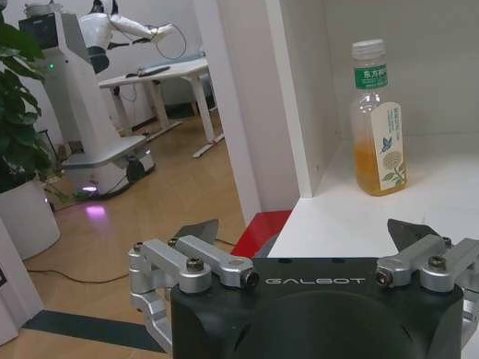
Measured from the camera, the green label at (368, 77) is 45.3 centimeters away.
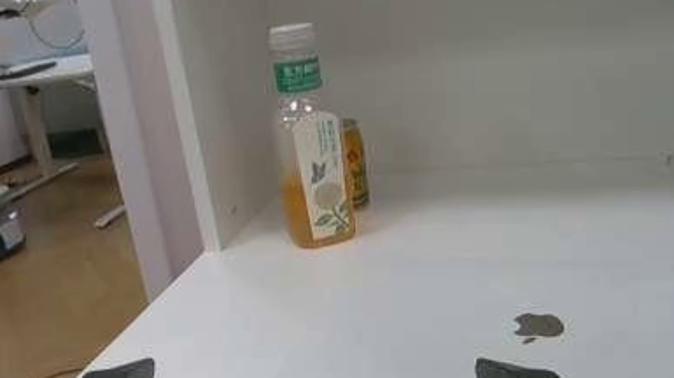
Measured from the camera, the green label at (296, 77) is 61.2 centimeters away.
